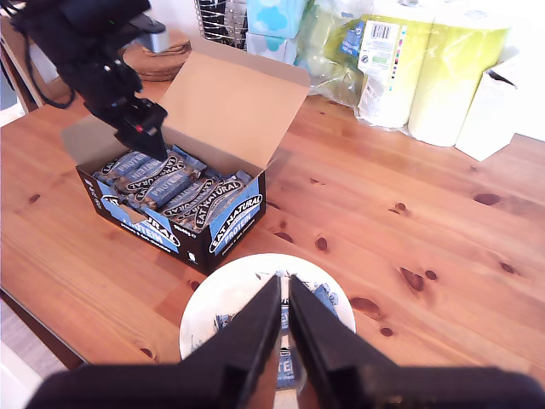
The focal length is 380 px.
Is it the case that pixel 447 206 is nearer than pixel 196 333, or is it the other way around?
pixel 196 333

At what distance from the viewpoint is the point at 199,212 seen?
510 millimetres

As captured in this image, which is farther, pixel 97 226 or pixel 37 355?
pixel 37 355

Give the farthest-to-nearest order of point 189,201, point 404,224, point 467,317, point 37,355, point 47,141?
point 37,355 → point 47,141 → point 404,224 → point 189,201 → point 467,317

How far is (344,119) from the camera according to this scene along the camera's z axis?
794mm

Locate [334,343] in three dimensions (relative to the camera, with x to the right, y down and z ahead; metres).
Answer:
(0.012, 0.030, 0.086)

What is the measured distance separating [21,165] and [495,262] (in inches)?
31.18

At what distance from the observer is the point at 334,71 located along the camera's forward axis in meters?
0.78

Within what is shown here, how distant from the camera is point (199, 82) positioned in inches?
24.69

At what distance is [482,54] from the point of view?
601 mm

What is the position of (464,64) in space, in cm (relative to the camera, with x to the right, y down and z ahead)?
(29.5, -22.5, 61.3)

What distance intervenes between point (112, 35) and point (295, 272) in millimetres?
334

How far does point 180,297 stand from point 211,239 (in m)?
0.09

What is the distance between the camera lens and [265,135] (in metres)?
0.56

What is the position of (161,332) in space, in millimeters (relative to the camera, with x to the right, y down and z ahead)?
(-141, 152, 465)

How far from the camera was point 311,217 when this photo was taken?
59.8cm

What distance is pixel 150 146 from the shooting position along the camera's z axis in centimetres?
45.6

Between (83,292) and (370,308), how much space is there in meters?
0.37

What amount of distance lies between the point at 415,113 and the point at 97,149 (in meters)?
0.55

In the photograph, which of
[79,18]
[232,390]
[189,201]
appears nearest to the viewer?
[232,390]

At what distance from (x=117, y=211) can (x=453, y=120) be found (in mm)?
575

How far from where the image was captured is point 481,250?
21.64 inches

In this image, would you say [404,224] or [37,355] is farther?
[37,355]
